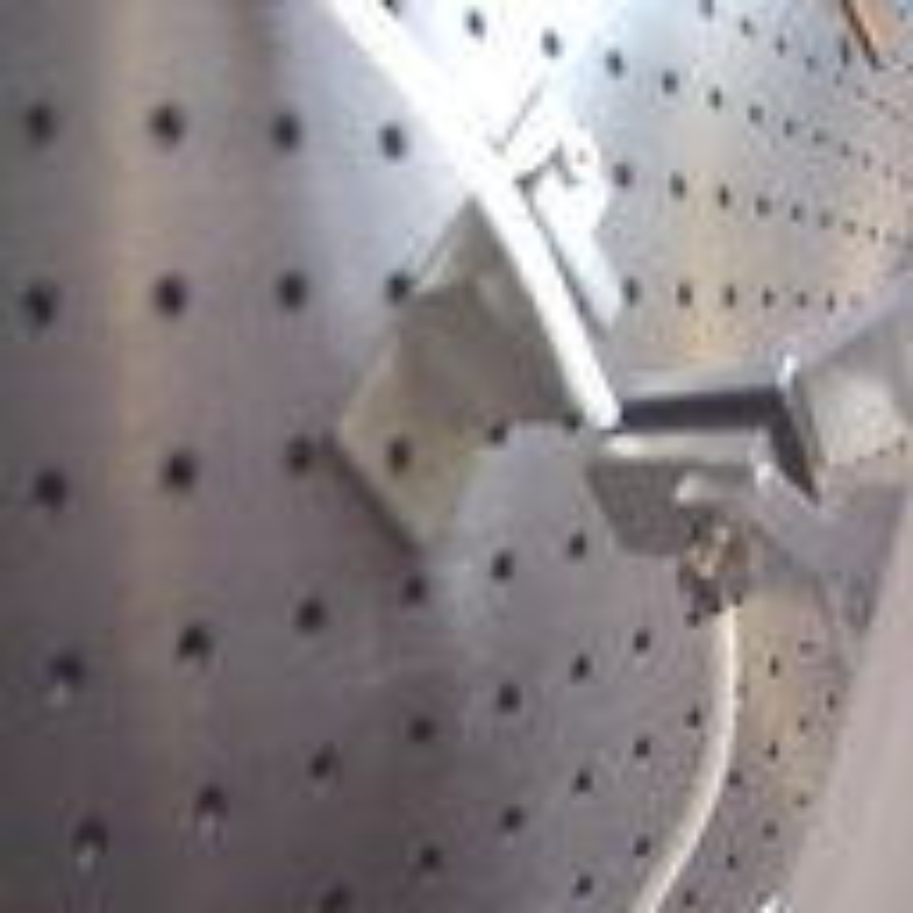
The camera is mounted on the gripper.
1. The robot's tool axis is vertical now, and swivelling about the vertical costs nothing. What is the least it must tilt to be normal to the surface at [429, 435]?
about 3°
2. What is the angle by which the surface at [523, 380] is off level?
about 88°
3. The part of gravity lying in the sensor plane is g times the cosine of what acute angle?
about 55°
